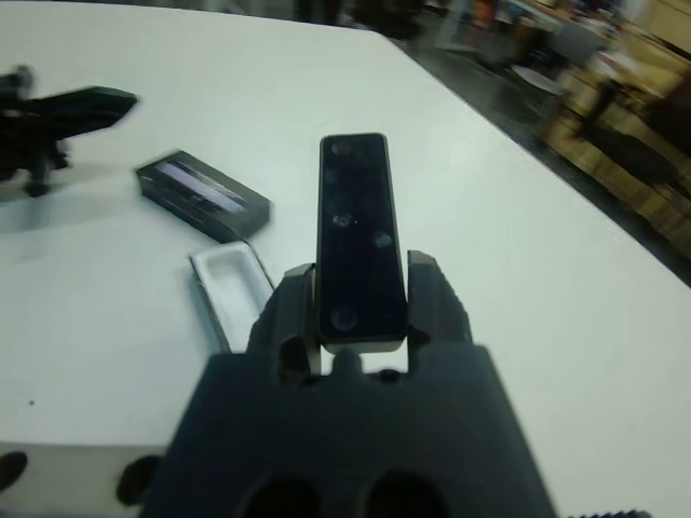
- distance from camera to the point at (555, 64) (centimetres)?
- Approximately 240.4 centimetres
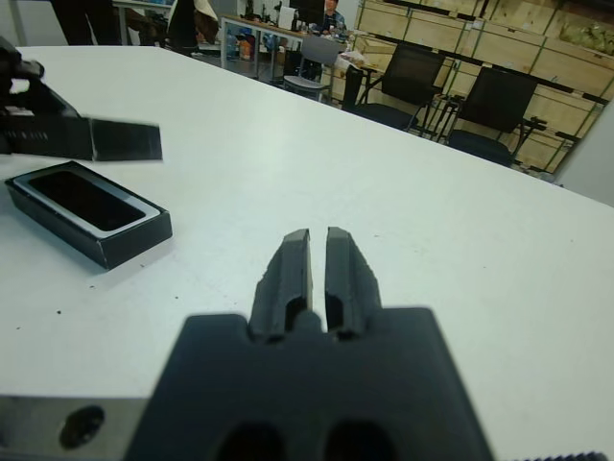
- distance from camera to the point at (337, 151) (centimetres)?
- Approximately 42.4 centimetres
